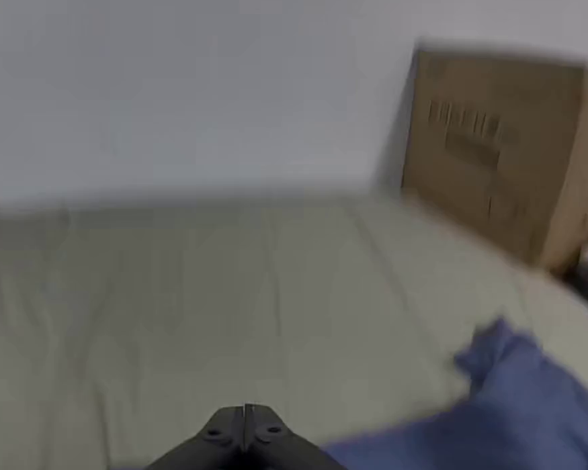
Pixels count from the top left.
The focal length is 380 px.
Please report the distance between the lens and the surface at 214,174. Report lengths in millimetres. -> 1055 millimetres
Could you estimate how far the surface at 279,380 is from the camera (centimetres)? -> 44.4 centimetres
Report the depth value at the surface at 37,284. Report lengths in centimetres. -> 57.0 centimetres
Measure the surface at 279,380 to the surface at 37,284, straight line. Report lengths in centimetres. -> 46.6 centimetres
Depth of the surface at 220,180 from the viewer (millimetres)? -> 1069 millimetres
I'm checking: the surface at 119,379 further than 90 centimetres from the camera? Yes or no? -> no
